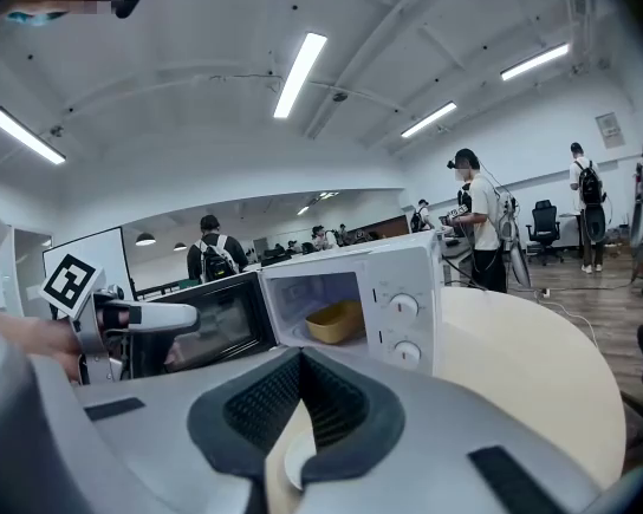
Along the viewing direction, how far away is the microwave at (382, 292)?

Roughly 0.243 m from the viewpoint.

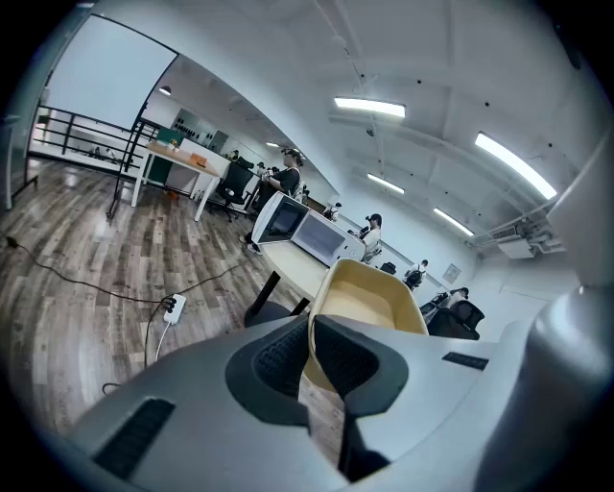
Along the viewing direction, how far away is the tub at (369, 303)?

Roughly 0.185 m from the viewpoint.

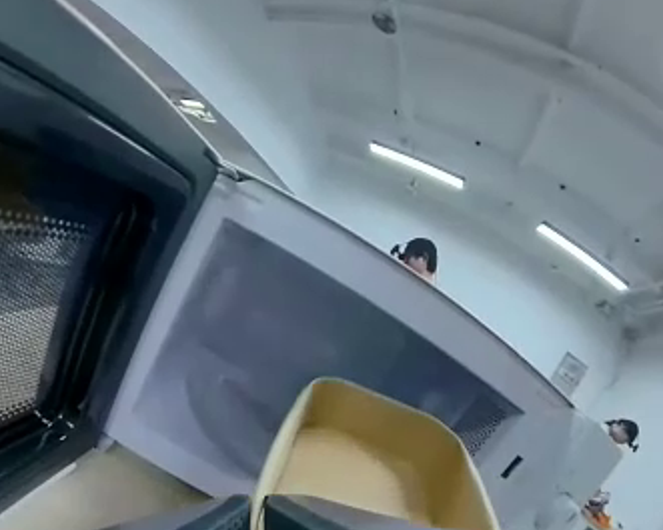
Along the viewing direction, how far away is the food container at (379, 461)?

Roughly 0.177 m from the viewpoint.

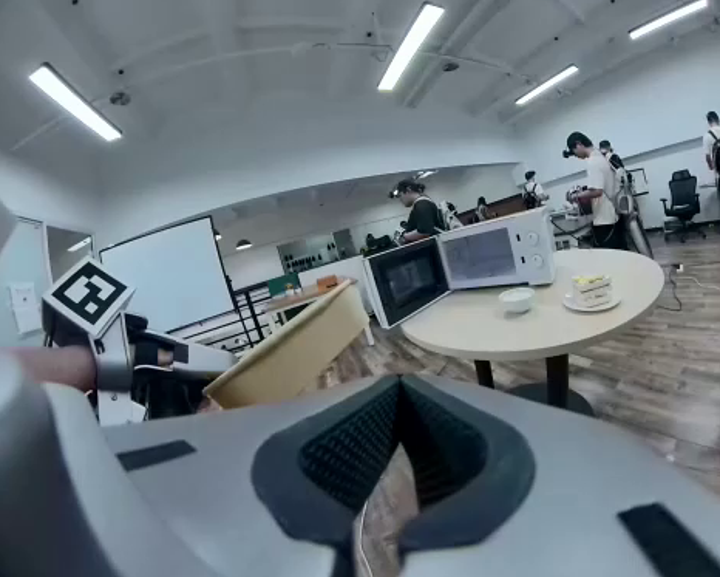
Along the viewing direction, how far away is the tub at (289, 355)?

Roughly 0.199 m from the viewpoint.

